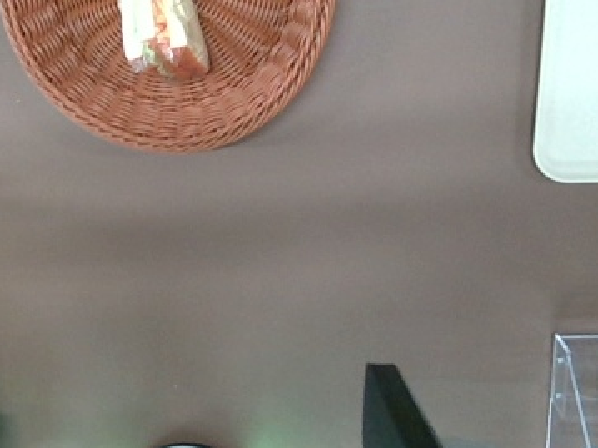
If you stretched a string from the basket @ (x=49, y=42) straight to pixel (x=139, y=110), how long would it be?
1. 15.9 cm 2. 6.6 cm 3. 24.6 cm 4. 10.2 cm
4. 10.2 cm
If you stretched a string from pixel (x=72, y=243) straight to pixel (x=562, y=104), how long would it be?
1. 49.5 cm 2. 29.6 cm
1. 49.5 cm
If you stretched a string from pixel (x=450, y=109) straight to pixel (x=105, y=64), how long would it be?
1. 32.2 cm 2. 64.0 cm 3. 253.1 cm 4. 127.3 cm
1. 32.2 cm
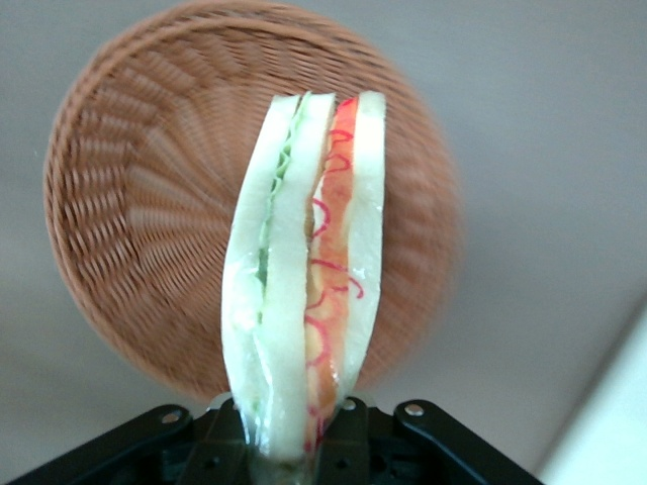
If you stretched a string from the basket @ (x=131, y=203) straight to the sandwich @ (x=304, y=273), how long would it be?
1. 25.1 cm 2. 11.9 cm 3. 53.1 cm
1. 25.1 cm
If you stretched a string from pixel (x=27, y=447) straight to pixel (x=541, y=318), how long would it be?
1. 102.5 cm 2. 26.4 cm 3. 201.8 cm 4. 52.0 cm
4. 52.0 cm
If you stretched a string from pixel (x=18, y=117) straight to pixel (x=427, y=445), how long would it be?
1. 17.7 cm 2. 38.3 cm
2. 38.3 cm
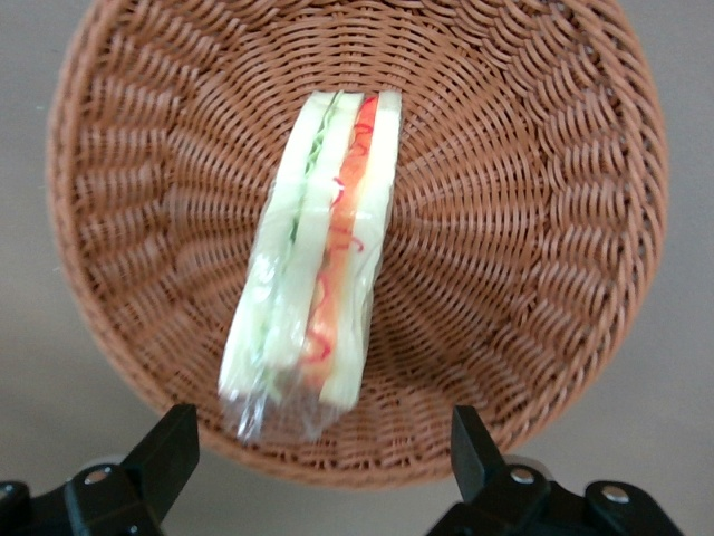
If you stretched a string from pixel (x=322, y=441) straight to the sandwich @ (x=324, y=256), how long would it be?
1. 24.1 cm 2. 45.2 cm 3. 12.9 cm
3. 12.9 cm
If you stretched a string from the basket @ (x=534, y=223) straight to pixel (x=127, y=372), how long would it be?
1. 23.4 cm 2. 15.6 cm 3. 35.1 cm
1. 23.4 cm
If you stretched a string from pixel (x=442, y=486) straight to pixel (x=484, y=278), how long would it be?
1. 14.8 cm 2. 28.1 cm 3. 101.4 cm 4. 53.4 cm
1. 14.8 cm
